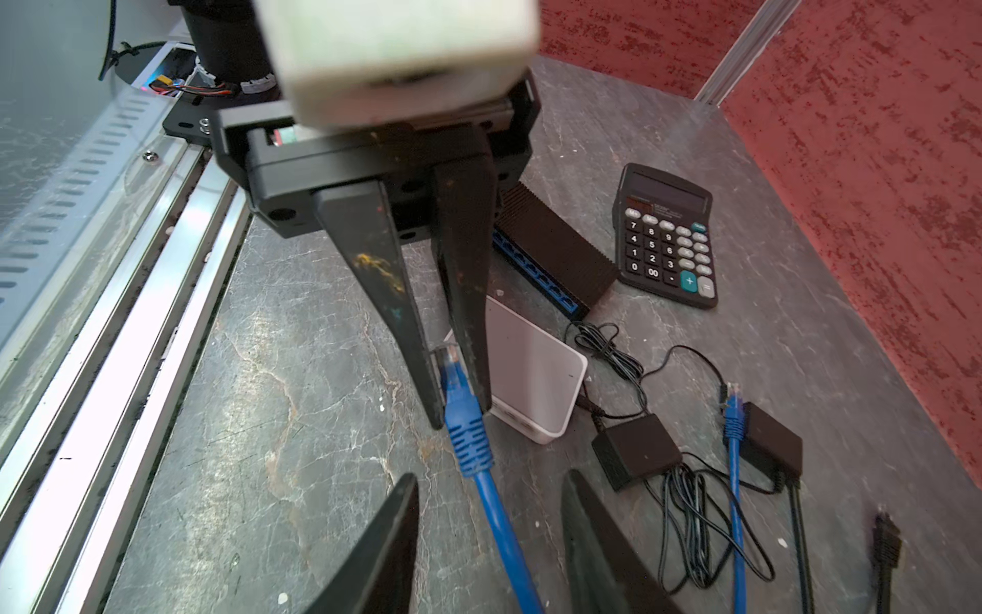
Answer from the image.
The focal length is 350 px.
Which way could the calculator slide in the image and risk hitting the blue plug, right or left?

Left.

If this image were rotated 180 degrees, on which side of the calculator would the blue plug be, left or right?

Right.

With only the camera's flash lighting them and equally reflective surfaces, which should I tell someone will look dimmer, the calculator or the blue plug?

The calculator.

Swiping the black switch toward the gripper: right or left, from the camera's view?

Left.

